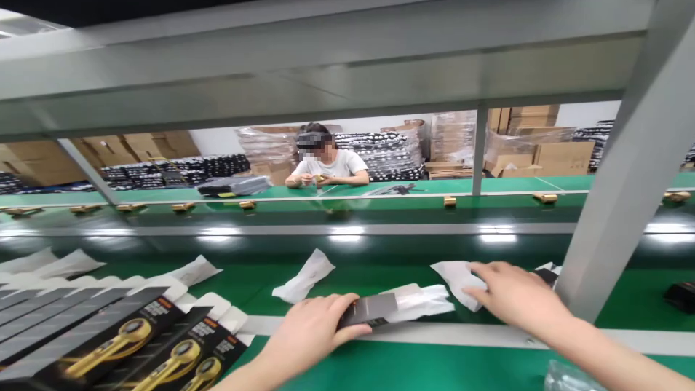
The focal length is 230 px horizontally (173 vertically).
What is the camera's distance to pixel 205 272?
2.039ft

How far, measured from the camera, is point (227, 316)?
41.6 cm

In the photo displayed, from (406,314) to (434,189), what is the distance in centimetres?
94.6

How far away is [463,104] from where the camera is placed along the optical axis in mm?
860

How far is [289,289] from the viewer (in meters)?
0.45

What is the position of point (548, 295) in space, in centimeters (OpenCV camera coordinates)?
(21.1, 14.3, 18.8)

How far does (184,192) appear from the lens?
1.60 meters

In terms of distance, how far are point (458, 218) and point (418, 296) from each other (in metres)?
0.96

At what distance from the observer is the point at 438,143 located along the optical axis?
460.4 centimetres

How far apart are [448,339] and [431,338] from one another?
0.081ft

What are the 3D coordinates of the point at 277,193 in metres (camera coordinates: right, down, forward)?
(-0.400, -0.003, 1.564)

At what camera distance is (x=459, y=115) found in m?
4.51

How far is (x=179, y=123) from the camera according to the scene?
4.040 feet

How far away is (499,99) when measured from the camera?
2.396ft

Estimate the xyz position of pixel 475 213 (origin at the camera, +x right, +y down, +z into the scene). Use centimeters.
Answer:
(64.1, 11.8, 104.6)
